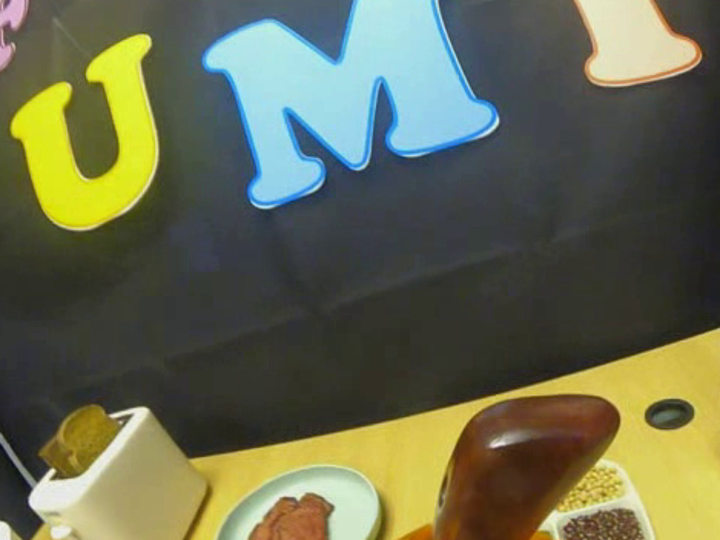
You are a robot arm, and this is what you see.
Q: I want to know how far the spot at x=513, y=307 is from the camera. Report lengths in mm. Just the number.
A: 634
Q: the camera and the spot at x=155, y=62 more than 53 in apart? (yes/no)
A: No
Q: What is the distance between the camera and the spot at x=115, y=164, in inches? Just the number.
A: 27.4
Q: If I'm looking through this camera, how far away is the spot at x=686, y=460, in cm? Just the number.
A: 34.1
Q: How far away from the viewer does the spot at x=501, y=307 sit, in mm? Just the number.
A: 638
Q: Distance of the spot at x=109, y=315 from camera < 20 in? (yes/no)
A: No
